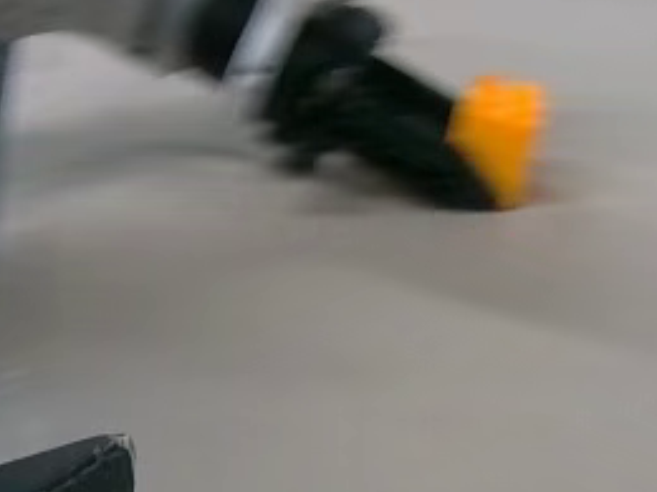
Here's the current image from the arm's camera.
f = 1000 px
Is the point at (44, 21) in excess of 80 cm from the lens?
No

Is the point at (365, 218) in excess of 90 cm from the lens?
No

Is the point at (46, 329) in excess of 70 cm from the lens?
No

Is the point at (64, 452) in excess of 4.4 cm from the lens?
Yes

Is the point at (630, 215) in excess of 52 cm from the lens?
No

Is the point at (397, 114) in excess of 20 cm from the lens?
Yes

